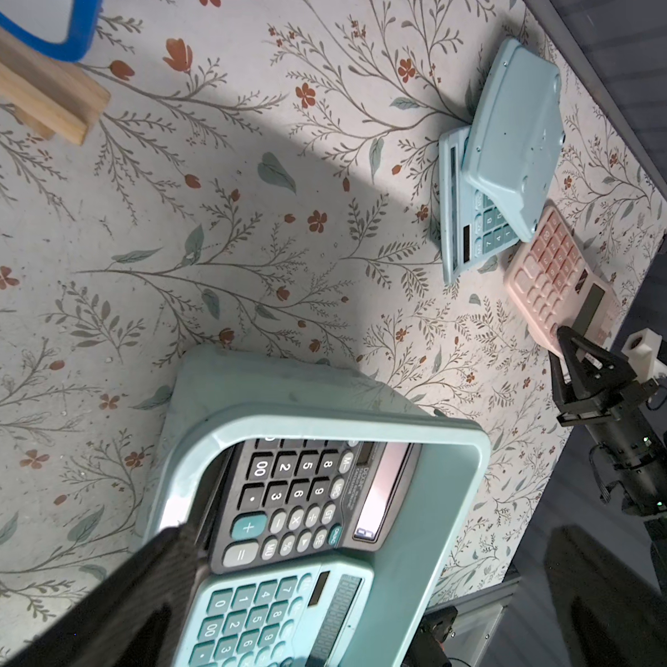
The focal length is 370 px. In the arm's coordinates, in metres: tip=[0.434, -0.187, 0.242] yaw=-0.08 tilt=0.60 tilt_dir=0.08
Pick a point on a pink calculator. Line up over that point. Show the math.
Pink calculator: at (557, 290)
Where the gripper would land: (259, 400)
Gap right in the picture ≈ 0.403 m
Gap up in the picture ≈ -0.043 m (measured in the arm's xy plane; from this camera angle, the point appears above the landing spot)
Picture right, in the arm's axes = (cos(yaw), sin(yaw)) = (cos(-0.08), sin(-0.08)) = (0.997, -0.080)
Picture up, in the arm's axes = (-sin(yaw), cos(yaw)) = (0.080, 0.997)
Move = gap right × picture right + gap up × picture up = 0.403 × (0.997, -0.080) + (-0.043) × (0.080, 0.997) = (0.398, -0.075) m
Goal = tip + move = (0.434, -0.187) + (0.398, -0.075) = (0.832, -0.262) m
Distance to move = √(0.398² + (-0.075)²) = 0.405 m
Lined up before the move (within 0.02 m)? 0.405 ≥ 0.02, so no
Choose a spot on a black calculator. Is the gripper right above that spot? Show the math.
Black calculator: at (312, 496)
Where the gripper would land: (259, 400)
Gap right in the picture ≈ 0.044 m
Gap up in the picture ≈ -0.117 m
Picture right, in the arm's axes = (cos(yaw), sin(yaw)) = (cos(-0.08), sin(-0.08)) = (0.997, -0.080)
Picture up, in the arm's axes = (-sin(yaw), cos(yaw)) = (0.080, 0.997)
Move = gap right × picture right + gap up × picture up = 0.044 × (0.997, -0.080) + (-0.117) × (0.080, 0.997) = (0.035, -0.120) m
Goal = tip + move = (0.434, -0.187) + (0.035, -0.120) = (0.469, -0.307) m
Distance to move = √(0.035² + (-0.120)²) = 0.125 m
Lined up (within 0.02 m)? 0.125 ≥ 0.02, so no
